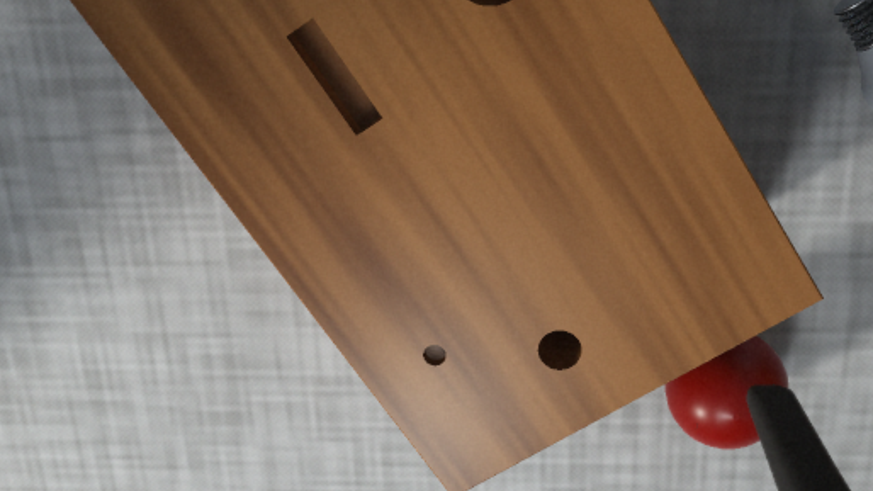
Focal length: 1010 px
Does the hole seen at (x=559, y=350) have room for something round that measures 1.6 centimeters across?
No.
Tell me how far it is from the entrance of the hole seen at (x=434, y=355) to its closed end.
0.4 centimeters.
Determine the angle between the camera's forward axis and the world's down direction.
20°.
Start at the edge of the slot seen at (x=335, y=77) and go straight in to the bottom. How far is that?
0.7 centimeters.
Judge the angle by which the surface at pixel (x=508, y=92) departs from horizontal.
0°.
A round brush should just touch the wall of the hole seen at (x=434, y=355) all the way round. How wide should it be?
0.6 centimeters.
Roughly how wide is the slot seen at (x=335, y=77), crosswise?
0.8 centimeters.
